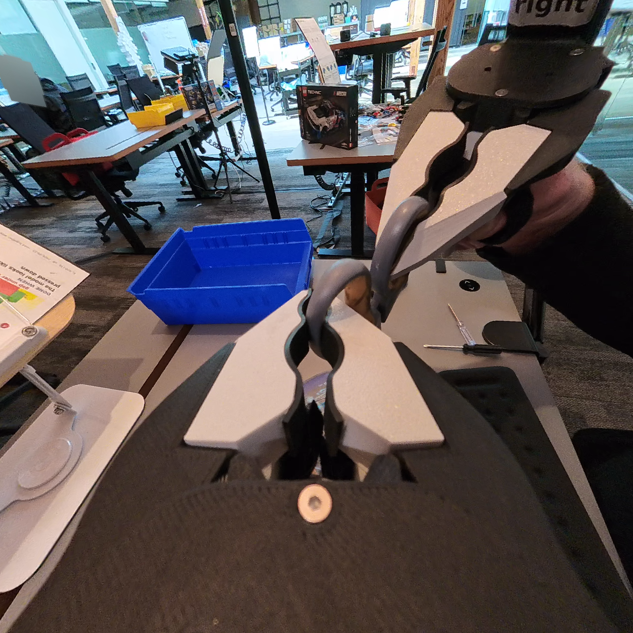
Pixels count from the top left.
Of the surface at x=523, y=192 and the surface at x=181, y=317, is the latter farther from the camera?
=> yep
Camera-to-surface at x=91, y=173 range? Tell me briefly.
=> 6 ft, roughly.
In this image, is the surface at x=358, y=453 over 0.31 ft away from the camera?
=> nope
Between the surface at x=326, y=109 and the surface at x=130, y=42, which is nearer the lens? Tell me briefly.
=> The surface at x=326, y=109 is nearer.
